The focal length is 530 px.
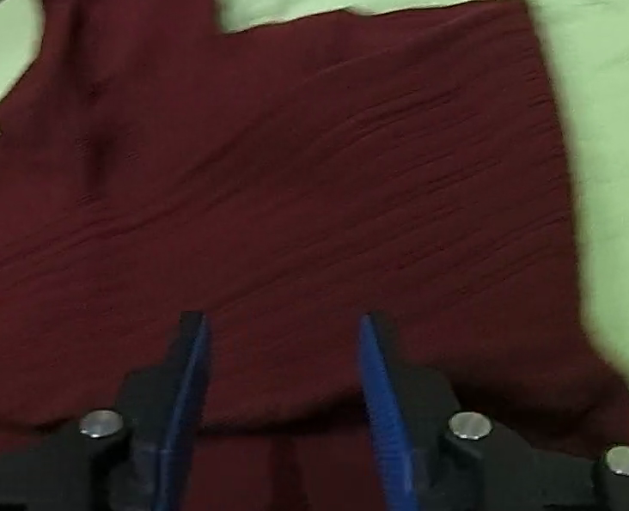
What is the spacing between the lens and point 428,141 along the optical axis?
18.6 centimetres

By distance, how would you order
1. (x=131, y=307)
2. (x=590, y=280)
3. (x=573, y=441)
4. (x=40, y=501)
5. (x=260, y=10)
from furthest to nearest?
(x=260, y=10) > (x=131, y=307) > (x=590, y=280) > (x=573, y=441) > (x=40, y=501)

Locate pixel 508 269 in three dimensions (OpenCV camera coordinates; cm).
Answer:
(5.9, 0.5, 15.5)

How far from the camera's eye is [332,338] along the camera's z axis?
17.4cm

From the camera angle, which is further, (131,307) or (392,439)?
(131,307)

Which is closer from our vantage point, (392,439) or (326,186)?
(392,439)

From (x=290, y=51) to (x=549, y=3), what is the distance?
0.413 feet

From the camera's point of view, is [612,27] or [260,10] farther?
[260,10]

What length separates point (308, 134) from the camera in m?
0.214

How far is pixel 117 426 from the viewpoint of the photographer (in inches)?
3.12

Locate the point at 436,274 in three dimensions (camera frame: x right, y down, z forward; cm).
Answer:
(3.9, 0.6, 16.6)

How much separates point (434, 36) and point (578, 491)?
17.9 centimetres

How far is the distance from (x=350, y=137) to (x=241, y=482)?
132 millimetres

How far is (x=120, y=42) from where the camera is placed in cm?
31.2

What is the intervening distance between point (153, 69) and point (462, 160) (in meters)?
0.196

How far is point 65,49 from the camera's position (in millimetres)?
331

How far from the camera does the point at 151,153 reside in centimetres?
26.4

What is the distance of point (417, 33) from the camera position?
204 mm

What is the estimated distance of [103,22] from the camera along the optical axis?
0.331m

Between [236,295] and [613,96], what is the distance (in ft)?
0.532

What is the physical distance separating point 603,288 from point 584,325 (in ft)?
0.056

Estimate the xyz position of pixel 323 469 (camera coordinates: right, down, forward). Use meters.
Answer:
(0.003, 0.068, 0.159)

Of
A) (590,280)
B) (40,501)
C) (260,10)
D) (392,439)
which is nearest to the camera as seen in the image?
(40,501)
